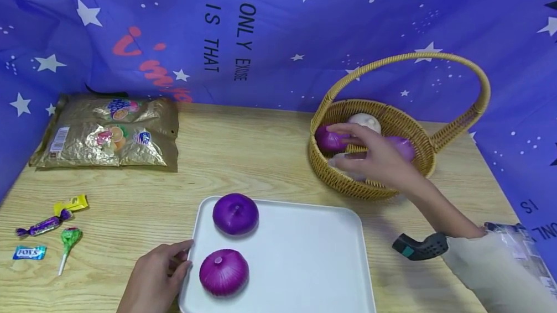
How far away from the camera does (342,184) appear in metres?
0.527

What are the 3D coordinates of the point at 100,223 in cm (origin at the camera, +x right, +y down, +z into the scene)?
(-31.7, 13.4, 46.2)

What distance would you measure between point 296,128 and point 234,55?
0.267m

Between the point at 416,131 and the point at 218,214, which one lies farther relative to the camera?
the point at 416,131

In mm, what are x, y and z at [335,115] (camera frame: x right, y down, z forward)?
(133, -108, 656)

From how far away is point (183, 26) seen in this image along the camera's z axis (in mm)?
443

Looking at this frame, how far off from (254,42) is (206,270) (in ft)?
1.335

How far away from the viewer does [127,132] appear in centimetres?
52.3

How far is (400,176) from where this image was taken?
37.9 cm

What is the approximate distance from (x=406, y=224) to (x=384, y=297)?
0.154 metres

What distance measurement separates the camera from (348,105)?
648mm

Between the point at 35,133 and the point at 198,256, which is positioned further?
the point at 35,133

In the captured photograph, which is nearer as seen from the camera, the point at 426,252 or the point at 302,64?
the point at 426,252

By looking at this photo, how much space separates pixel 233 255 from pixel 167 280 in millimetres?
100

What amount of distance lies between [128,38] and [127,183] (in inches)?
11.77

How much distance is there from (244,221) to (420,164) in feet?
1.293

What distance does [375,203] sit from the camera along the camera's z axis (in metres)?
0.568

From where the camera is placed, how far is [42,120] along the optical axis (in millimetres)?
530

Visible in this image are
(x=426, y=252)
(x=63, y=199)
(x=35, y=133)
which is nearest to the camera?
(x=426, y=252)

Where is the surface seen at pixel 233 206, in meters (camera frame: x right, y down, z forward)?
(-0.076, 0.092, 0.448)

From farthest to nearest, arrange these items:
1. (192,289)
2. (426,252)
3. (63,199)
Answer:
(63,199), (192,289), (426,252)

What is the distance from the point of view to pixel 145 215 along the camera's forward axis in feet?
1.590

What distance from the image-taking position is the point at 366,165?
0.402 m
